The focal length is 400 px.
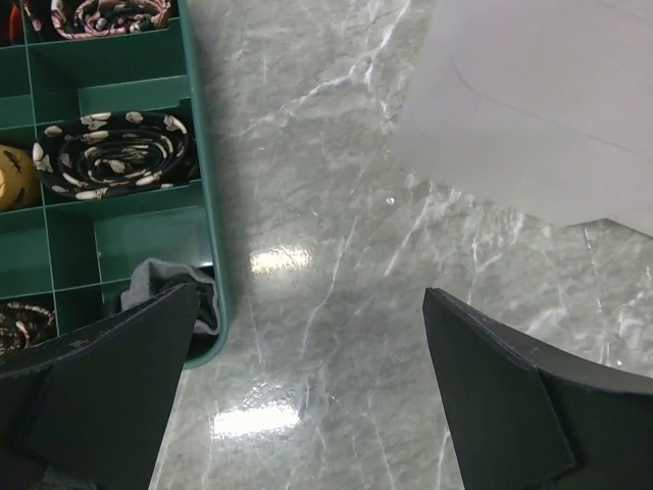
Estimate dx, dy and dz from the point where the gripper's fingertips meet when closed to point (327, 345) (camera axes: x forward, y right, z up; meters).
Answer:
(0.198, 0.008, -0.067)

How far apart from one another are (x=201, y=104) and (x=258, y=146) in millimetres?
74

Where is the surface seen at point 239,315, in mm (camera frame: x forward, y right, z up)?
(345, -74, -59)

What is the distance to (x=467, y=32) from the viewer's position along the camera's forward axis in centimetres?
18.7

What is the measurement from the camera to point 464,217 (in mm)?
364

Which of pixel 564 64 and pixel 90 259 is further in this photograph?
pixel 90 259

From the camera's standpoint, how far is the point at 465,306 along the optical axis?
12.1 cm

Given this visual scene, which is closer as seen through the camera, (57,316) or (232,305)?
(57,316)

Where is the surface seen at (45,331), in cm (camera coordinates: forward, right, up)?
(27.6, -19.6, -5.9)

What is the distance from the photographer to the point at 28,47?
0.931 feet

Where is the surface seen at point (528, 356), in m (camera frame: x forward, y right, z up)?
(0.083, 0.042, -0.023)

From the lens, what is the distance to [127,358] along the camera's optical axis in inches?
3.86

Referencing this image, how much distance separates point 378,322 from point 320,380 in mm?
70

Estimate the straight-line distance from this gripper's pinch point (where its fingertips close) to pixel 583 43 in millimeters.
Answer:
145

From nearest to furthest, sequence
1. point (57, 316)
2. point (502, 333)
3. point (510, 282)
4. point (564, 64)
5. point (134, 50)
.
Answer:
1. point (502, 333)
2. point (564, 64)
3. point (57, 316)
4. point (134, 50)
5. point (510, 282)

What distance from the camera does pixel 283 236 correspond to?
35.2 centimetres

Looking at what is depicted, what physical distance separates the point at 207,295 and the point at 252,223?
95 mm

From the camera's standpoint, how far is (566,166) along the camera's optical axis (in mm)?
253

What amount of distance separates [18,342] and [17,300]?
0.033 meters

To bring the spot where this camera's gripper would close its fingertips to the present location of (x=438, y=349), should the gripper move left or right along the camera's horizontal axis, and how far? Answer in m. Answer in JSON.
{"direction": "right", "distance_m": 0.043}

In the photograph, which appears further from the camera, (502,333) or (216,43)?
(216,43)

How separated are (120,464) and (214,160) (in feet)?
0.963

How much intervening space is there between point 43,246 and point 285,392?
0.789ft

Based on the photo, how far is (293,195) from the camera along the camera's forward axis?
0.356m

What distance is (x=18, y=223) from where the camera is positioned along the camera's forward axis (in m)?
0.308

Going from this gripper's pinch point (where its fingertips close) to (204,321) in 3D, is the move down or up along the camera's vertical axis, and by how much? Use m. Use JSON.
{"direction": "down", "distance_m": 0.032}

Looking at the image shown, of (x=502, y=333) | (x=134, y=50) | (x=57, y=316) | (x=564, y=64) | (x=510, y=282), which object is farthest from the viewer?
(x=510, y=282)
